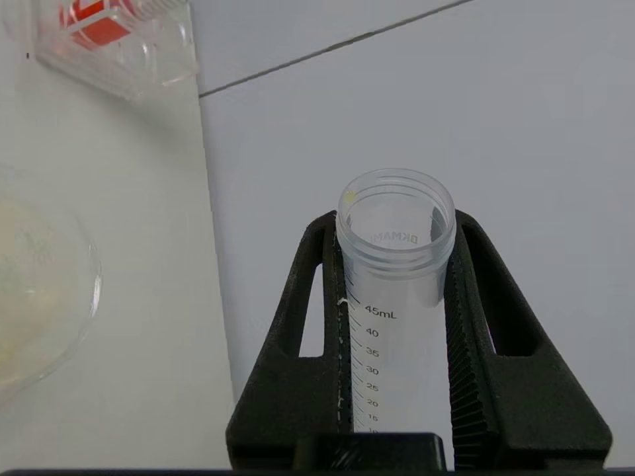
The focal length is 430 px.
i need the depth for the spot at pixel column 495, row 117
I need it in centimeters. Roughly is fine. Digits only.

35

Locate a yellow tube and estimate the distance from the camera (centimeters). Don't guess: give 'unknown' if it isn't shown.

unknown

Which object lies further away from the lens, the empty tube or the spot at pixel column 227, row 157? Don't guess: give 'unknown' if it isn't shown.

spot at pixel column 227, row 157

